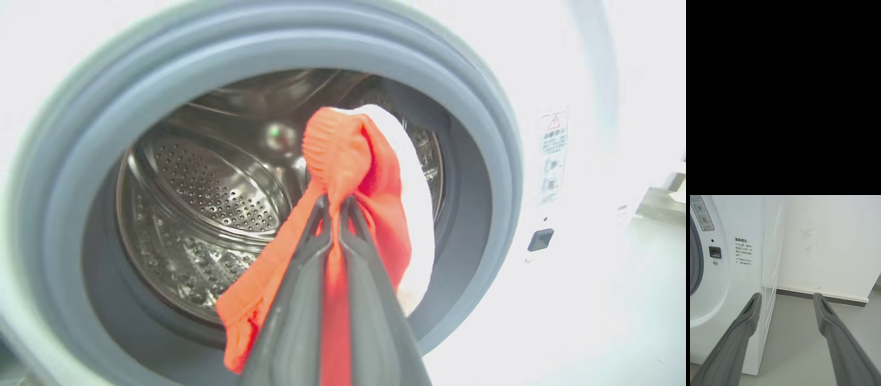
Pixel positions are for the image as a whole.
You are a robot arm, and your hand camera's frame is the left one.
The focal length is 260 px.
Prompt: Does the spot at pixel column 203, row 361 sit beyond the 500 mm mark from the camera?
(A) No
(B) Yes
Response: A

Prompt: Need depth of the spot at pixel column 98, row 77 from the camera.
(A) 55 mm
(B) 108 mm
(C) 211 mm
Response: B

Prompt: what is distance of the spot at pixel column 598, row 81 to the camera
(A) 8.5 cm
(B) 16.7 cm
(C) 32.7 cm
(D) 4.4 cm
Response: B

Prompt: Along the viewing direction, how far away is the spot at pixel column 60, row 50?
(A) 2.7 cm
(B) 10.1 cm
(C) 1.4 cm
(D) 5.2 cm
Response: B

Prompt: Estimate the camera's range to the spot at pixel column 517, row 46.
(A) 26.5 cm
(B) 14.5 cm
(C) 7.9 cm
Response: B

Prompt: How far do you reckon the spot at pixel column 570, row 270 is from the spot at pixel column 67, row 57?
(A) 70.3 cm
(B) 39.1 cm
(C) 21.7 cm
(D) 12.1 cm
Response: B

